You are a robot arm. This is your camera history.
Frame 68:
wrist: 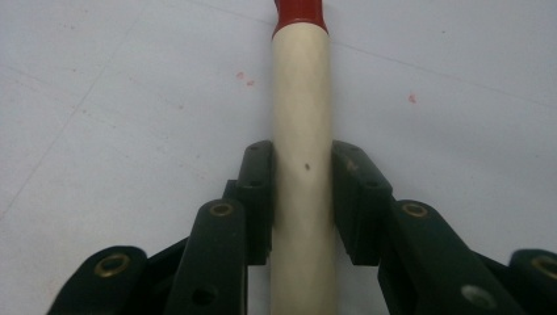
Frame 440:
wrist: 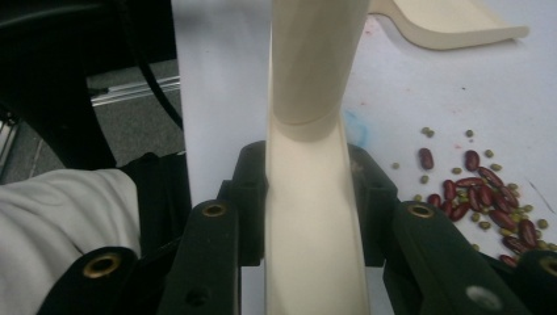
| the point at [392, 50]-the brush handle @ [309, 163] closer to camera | the brush handle @ [309, 163] |
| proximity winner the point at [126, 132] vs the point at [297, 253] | the point at [297, 253] |
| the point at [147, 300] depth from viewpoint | 6.1 cm |
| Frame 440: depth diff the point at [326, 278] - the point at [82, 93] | -25.5 cm |
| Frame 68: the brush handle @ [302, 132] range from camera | 9.1 cm |
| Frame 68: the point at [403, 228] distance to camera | 6.5 cm |
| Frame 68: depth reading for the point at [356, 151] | 9.1 cm |
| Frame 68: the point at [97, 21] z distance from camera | 14.2 cm |
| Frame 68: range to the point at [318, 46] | 9.9 cm |
